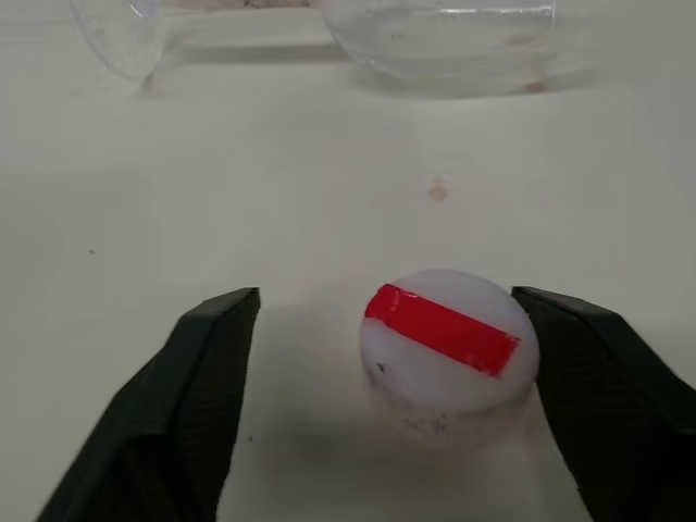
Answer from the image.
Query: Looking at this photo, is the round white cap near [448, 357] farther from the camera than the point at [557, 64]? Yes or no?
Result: No.
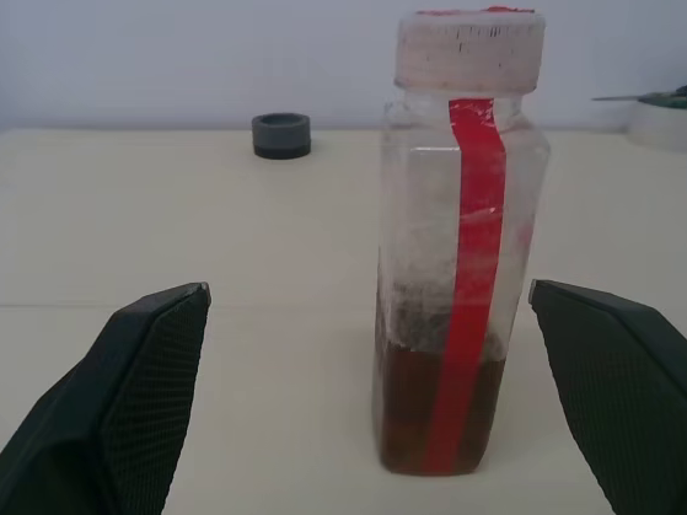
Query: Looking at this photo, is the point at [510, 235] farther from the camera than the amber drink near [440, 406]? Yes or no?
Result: No.
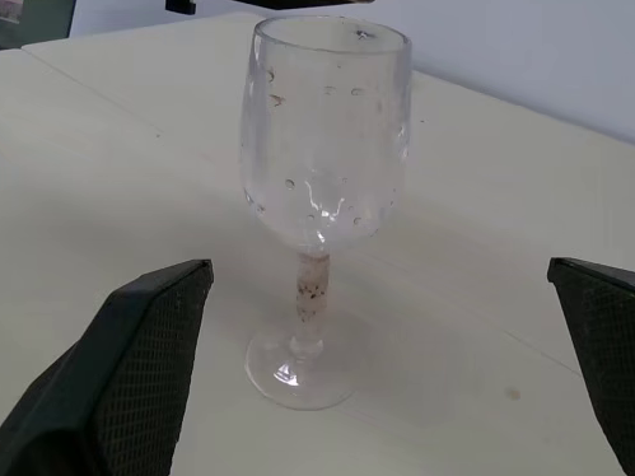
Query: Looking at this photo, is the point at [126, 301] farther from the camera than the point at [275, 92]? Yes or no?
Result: No.
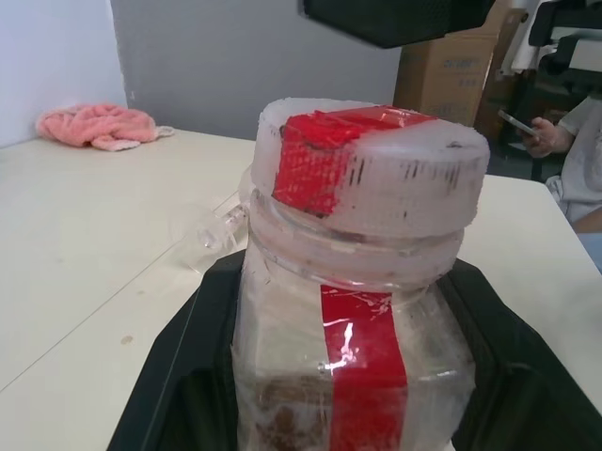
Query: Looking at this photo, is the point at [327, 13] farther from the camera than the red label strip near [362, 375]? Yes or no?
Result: Yes.
